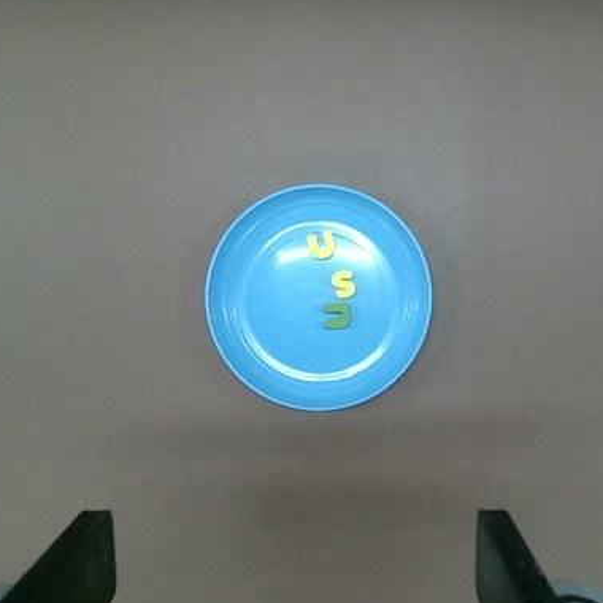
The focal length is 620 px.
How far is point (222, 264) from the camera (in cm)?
54.7
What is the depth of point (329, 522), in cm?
56.2
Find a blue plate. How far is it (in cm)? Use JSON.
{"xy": [319, 275], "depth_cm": 55.4}
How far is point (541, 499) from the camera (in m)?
0.555
